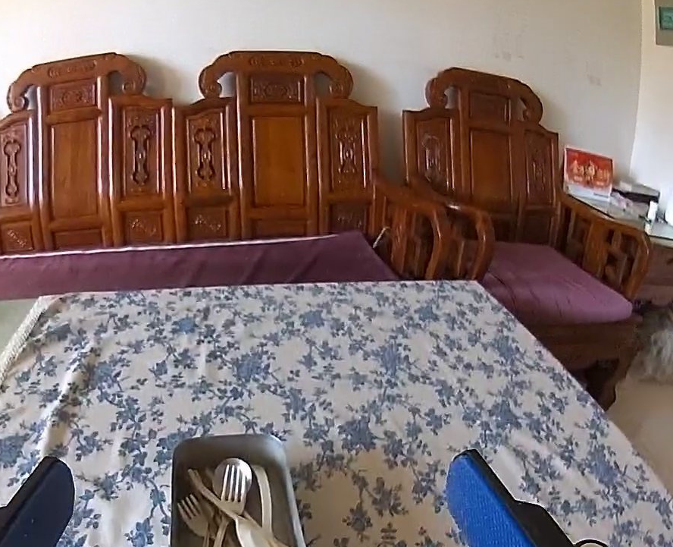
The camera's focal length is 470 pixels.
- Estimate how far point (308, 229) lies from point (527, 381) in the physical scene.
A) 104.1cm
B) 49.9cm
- A) 104.1cm
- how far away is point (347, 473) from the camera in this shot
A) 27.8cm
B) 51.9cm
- B) 51.9cm
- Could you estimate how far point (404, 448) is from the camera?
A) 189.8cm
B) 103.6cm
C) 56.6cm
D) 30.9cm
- C) 56.6cm
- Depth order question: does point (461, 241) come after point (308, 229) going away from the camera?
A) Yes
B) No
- B) No
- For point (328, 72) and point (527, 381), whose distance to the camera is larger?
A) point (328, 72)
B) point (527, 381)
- A) point (328, 72)
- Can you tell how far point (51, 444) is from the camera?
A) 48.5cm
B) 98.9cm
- A) 48.5cm
